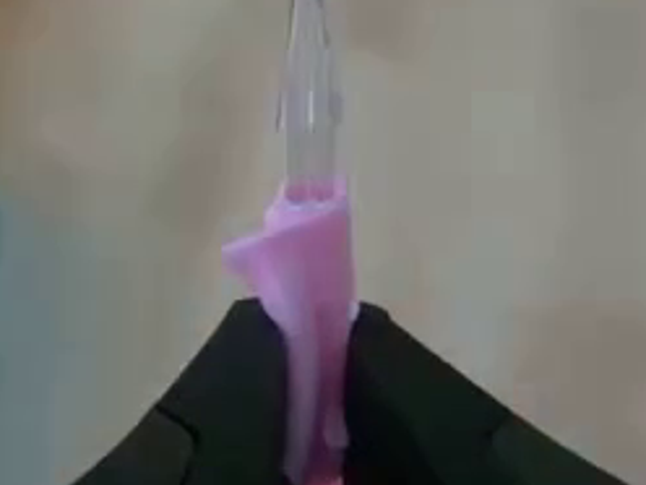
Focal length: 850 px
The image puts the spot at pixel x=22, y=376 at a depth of 10.8in.
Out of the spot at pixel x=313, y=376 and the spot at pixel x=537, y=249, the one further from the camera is the spot at pixel x=537, y=249.
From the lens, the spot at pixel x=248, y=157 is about 10.7in away.
